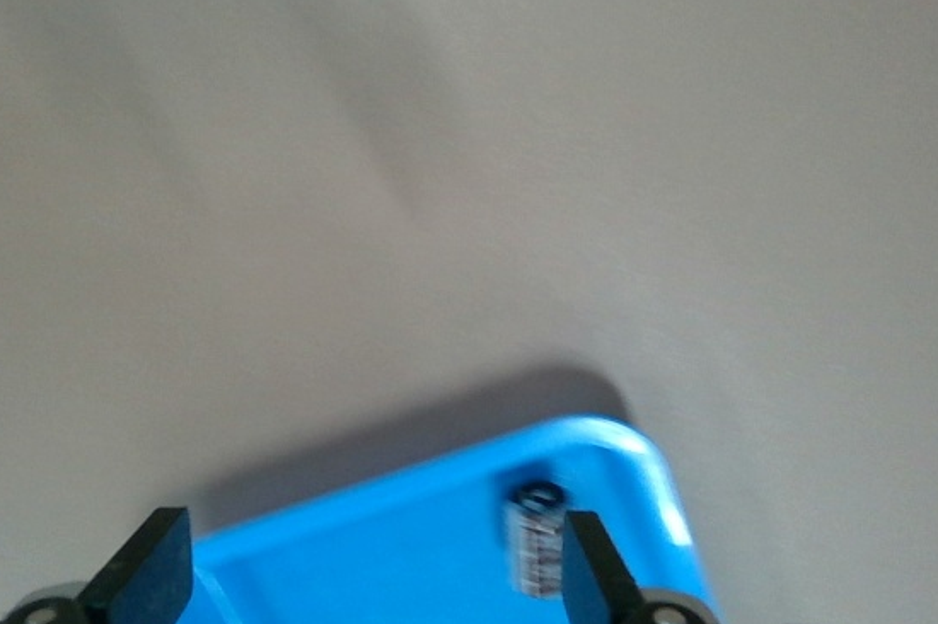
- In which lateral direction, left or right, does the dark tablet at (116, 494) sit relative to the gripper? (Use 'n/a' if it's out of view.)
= n/a
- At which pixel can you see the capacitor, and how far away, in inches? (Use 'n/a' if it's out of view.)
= (536, 539), 11.8 inches
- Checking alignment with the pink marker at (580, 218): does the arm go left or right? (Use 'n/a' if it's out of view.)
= n/a
